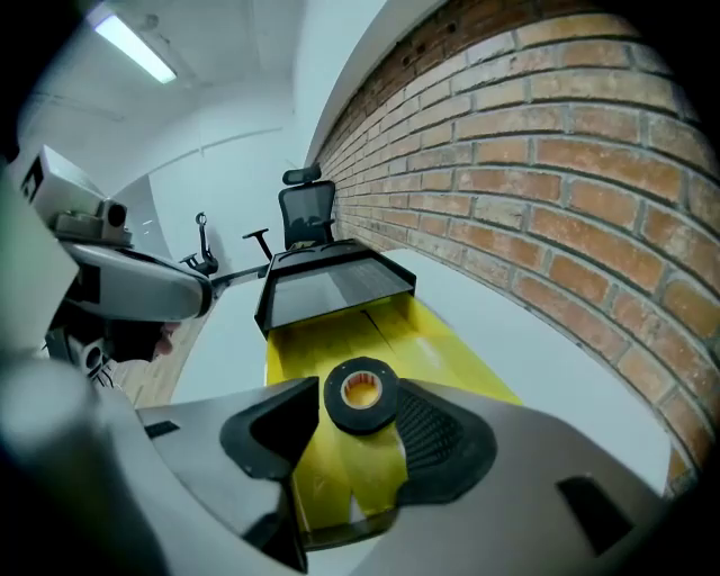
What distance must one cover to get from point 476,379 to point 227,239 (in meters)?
3.031

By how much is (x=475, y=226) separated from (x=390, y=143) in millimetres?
443

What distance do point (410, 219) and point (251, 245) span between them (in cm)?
260.3

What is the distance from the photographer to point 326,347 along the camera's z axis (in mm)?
217

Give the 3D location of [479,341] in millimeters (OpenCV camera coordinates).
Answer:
(167, 69, 209)

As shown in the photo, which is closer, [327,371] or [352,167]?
[327,371]

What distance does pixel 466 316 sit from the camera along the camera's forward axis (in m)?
0.257

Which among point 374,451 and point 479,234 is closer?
point 374,451

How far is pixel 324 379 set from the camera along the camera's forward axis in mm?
177

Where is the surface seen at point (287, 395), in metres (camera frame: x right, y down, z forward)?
(-0.034, 0.047, 0.068)

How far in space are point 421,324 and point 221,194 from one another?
2956 millimetres

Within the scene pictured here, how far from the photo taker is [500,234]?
0.268 meters

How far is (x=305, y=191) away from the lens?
1210 millimetres

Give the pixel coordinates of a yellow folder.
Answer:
(378, 332)

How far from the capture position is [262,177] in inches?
74.89

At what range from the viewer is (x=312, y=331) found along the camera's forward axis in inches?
9.59

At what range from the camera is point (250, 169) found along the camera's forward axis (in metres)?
1.787

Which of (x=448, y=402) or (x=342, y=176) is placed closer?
(x=448, y=402)
